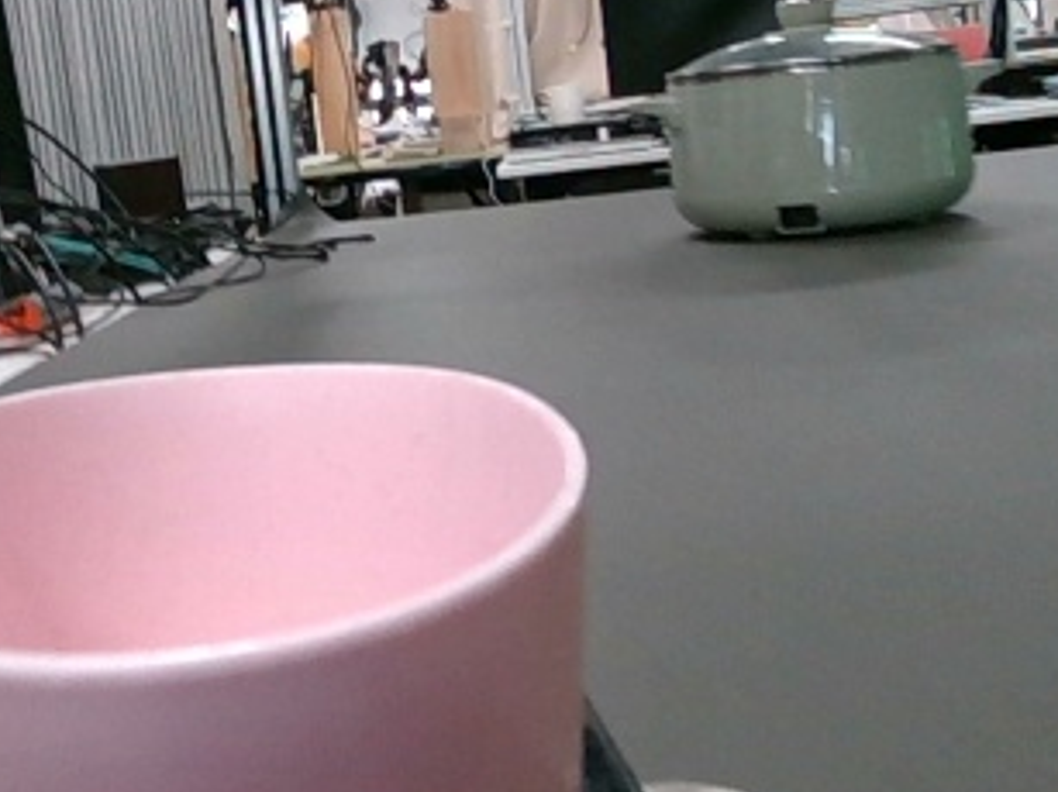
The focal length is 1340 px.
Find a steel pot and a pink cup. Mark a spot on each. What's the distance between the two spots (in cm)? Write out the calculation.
Steel pot: at (818, 129), depth ~ 103.0 cm
Pink cup: at (180, 673), depth ~ 8.4 cm
Offset across the image ~ 40.0 cm
Depth offset = 103.0 - 8.4 = 94.6 cm
Straight-line distance = sqrt(offset across the image**2 + depth offset**2) = sqrt(40.0**2 + 94.6**2) = 102.7 cm
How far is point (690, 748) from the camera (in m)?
0.290
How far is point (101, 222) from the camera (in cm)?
142.5
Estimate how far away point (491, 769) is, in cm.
9.5
